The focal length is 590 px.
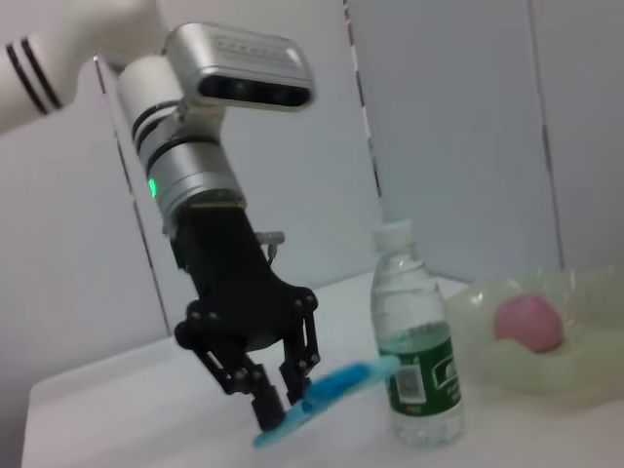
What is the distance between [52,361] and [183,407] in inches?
12.99

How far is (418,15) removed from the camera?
802mm

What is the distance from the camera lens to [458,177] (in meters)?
0.814

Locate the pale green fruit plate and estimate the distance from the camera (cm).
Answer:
(487,323), 62.8 cm

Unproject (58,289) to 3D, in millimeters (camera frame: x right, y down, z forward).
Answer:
(-379, 78, 867)

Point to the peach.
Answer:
(528, 323)

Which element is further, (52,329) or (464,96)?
(52,329)

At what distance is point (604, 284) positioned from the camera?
0.612 metres

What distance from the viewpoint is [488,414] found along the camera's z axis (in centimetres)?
50.1

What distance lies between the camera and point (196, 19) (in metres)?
0.896

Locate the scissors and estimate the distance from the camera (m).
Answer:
(327,395), 0.376 m

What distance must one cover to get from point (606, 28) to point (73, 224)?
0.719m

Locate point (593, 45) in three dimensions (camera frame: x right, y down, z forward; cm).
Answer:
(26.4, -18.3, 57.3)

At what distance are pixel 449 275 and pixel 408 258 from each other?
464mm

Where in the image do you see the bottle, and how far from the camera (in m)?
[414, 341], 0.454 m

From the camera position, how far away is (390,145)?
95.8 centimetres

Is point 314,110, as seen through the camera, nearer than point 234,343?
No

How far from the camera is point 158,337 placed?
36.47 inches

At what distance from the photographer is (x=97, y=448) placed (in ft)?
1.953

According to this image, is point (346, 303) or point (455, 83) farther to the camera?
point (346, 303)

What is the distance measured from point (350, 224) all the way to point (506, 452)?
60.8 cm
